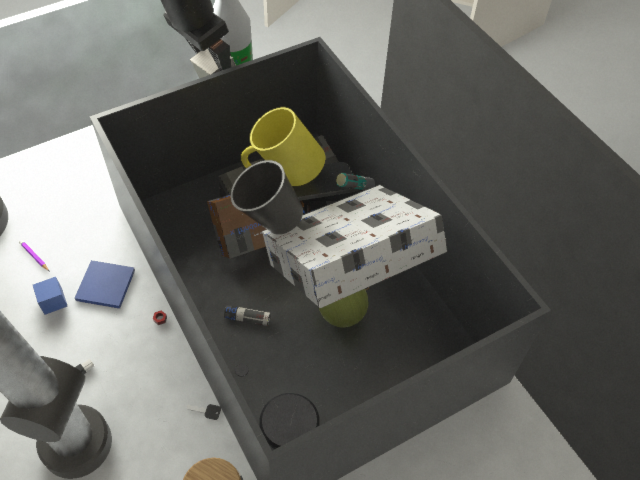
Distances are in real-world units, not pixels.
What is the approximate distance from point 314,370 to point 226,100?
1.531 feet

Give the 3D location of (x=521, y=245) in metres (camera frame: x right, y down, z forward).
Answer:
(0.427, 0.012, 1.530)

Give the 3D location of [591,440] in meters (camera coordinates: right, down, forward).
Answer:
(0.602, 0.445, 1.602)

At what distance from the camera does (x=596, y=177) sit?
124.0 cm

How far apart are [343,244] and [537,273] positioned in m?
0.693

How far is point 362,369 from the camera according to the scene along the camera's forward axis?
1098mm

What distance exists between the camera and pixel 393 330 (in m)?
1.137

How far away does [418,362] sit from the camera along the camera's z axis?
110.6cm

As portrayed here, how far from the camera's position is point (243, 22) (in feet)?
4.142

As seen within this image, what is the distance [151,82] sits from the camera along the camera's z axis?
5.331 feet

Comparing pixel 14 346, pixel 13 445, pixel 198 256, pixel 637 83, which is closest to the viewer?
pixel 14 346

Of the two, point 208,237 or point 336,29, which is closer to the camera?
point 208,237

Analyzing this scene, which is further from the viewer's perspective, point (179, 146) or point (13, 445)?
point (179, 146)

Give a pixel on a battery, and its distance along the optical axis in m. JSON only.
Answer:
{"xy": [247, 315], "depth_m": 1.125}

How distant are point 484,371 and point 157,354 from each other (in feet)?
1.609

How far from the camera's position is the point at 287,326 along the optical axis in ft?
3.733

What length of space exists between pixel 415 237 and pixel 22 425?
0.550m

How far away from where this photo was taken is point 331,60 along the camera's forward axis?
118.9 cm
